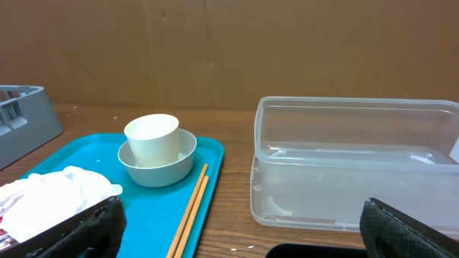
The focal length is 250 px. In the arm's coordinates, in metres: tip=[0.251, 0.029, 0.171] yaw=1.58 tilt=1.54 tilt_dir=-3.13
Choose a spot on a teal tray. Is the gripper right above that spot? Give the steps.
Teal tray: pixel (99, 159)
Spot straight below the gripper: below the picture
Error right in the picture ≈ -0.259 m
Error up in the picture ≈ 0.290 m
Picture right, in the arm's axes = (cos(yaw), sin(yaw)) = (cos(1.58), sin(1.58)) = (-0.009, 1.000)
Picture up, in the arm's axes = (-sin(yaw), cos(yaw)) = (-1.000, -0.009)
Move = error right * picture right + error up * picture up = -0.259 * (-0.009, 1.000) + 0.290 * (-1.000, -0.009) = (-0.288, -0.262) m
Goal = tip + move = (0.251, 0.029) + (-0.288, -0.262) = (-0.037, -0.233) m
Length of the move = sqrt((-0.288)^2 + (-0.262)^2) = 0.389 m
Lined up (within 0.02 m)? 0.389 >= 0.02, so no
